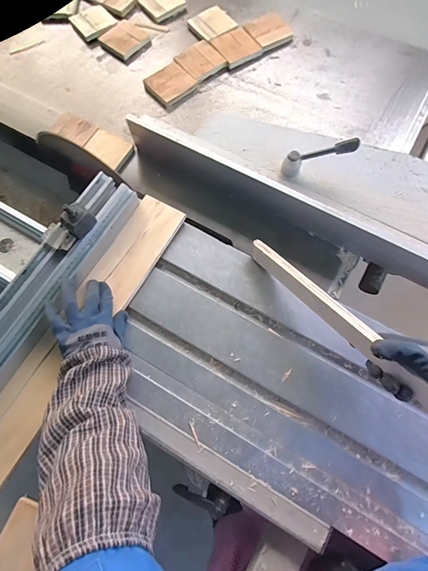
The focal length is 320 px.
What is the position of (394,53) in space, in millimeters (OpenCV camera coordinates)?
(415, -533, 748)

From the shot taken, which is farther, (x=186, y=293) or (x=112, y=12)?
(x=112, y=12)

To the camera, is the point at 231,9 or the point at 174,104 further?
the point at 231,9

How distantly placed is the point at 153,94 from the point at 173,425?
26.85 inches

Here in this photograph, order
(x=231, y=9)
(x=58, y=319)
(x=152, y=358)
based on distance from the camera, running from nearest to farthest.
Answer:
(x=58, y=319) < (x=152, y=358) < (x=231, y=9)

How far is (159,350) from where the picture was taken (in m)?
0.549

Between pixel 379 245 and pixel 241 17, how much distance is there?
671 millimetres

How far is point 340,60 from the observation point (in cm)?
74.5

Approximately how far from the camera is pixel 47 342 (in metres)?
0.537

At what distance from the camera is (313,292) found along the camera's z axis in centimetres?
50.0

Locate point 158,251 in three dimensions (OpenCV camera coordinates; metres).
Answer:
(-0.101, -0.062, 0.588)

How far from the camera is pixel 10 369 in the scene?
20.41 inches

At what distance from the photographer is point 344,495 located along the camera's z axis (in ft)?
1.606

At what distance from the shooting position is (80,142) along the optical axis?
68.7 centimetres

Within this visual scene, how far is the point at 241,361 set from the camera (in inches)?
21.15

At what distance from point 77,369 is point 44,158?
1.722ft

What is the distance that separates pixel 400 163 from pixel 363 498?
0.571m

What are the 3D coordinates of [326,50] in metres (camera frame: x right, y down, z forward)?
(0.262, -0.546, 0.755)

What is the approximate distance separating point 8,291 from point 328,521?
0.604 meters

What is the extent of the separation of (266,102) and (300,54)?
0.167 m

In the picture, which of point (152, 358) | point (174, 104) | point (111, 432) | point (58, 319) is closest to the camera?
point (111, 432)

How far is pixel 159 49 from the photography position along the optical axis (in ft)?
2.539

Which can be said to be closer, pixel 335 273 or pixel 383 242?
pixel 383 242
